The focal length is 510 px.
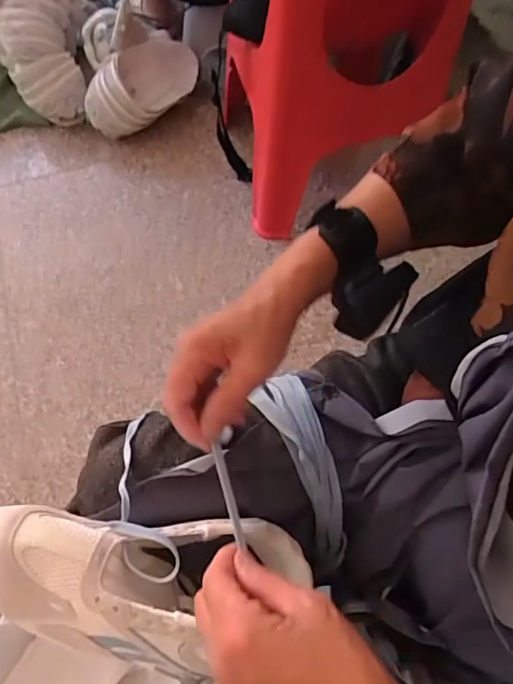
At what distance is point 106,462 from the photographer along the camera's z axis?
39.8 centimetres

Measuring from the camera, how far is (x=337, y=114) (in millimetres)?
1014

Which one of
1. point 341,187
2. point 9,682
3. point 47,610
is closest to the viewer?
point 47,610

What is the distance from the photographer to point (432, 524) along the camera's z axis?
1.274ft

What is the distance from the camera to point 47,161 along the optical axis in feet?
3.94

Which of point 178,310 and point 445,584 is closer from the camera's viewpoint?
point 445,584

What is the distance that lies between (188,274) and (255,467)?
74.5cm

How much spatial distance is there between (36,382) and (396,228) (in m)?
0.76

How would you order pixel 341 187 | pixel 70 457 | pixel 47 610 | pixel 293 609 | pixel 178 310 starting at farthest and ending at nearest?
pixel 341 187, pixel 178 310, pixel 70 457, pixel 47 610, pixel 293 609

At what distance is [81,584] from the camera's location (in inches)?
12.34

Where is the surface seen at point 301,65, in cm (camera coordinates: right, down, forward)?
(7.2, -46.0, 90.1)

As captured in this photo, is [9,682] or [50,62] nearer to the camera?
[9,682]

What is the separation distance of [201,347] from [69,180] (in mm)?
982

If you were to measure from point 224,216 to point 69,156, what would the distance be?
406 millimetres

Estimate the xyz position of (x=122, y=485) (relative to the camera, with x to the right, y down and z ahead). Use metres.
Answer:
(-0.101, 0.109, 0.370)

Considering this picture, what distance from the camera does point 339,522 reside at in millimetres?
433

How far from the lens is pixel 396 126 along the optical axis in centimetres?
108.3

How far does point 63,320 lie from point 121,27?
673 millimetres

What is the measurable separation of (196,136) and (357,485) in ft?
3.48

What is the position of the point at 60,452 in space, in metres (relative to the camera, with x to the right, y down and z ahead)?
(-0.348, 0.198, 0.865)

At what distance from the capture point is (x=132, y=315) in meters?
1.02

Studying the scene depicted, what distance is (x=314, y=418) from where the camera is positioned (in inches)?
17.05

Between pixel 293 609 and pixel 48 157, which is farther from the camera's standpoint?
pixel 48 157
